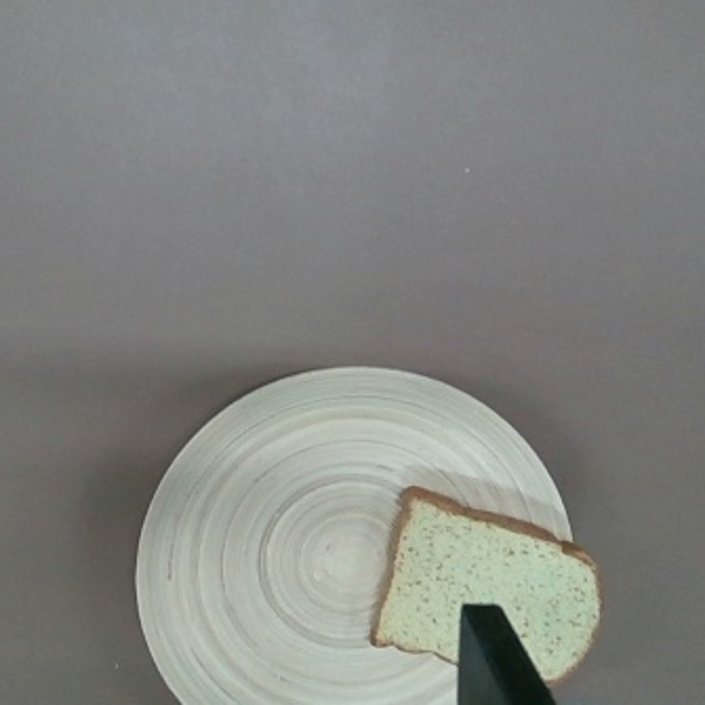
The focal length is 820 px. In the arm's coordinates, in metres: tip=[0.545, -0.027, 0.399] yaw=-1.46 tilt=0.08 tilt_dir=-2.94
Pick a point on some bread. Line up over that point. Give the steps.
Bread: at (489, 586)
Going straight down, the gripper lands at: (254, 299)
Offset right in the picture: about 0.155 m
Offset up in the picture: about -0.192 m
Picture right, in the arm's axes = (cos(yaw), sin(yaw)) = (cos(-1.46), sin(-1.46)) = (0.111, -0.994)
Picture up, in the arm's axes = (-sin(yaw), cos(yaw)) = (0.994, 0.111)
Move = offset right * picture right + offset up * picture up = 0.155 * (0.111, -0.994) + (-0.192) * (0.994, 0.111) = (-0.174, -0.175) m
Goal = tip + move = (0.545, -0.027) + (-0.174, -0.175) = (0.371, -0.202) m
Length of the move = sqrt((-0.174)^2 + (-0.175)^2) = 0.247 m
Lined up already (within 0.02 m)? 0.247 >= 0.02, so no
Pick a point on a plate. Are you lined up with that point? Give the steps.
Plate: at (278, 605)
Going straight down, the gripper lands at: (254, 299)
Offset right in the picture: about 0.012 m
Offset up in the picture: about -0.220 m
Picture right, in the arm's axes = (cos(yaw), sin(yaw)) = (cos(-1.46), sin(-1.46)) = (0.111, -0.994)
Picture up, in the arm's axes = (-sin(yaw), cos(yaw)) = (0.994, 0.111)
Move = offset right * picture right + offset up * picture up = 0.012 * (0.111, -0.994) + (-0.220) * (0.994, 0.111) = (-0.217, -0.036) m
Goal = tip + move = (0.545, -0.027) + (-0.217, -0.036) = (0.328, -0.063) m
Length of the move = sqrt((-0.217)^2 + (-0.036)^2) = 0.220 m
Lined up (within 0.02 m)? 0.220 >= 0.02, so no
